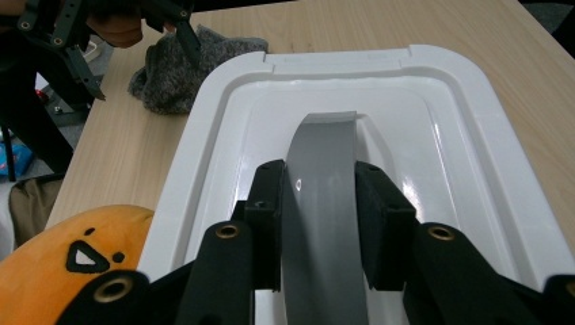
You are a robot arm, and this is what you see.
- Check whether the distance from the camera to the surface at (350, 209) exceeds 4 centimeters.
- yes
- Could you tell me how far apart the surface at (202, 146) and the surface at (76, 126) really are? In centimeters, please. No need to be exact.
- They're about 144 centimeters apart.
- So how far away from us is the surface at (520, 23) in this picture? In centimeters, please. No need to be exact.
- Its depth is about 40 centimeters.
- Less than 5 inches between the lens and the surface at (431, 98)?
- no
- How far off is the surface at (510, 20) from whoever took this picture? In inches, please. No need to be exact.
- It's 16 inches away.
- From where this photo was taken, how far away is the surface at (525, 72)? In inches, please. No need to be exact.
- The camera is 14 inches from the surface at (525, 72).
